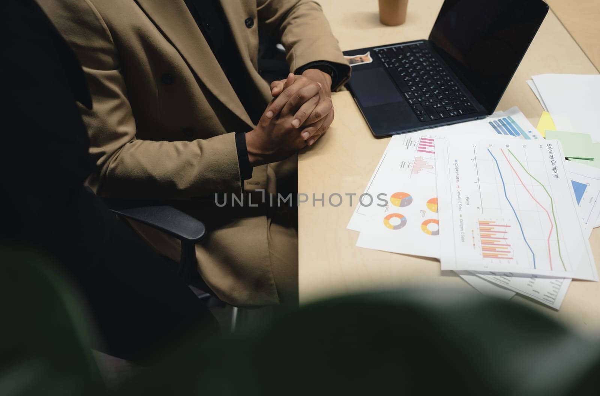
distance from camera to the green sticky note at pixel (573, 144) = 84 centimeters.
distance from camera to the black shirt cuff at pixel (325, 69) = 99 centimeters.
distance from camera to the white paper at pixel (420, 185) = 81 centimeters.
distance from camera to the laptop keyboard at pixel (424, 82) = 96 centimeters.
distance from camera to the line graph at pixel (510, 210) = 76 centimeters.
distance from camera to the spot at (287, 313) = 29 centimeters.
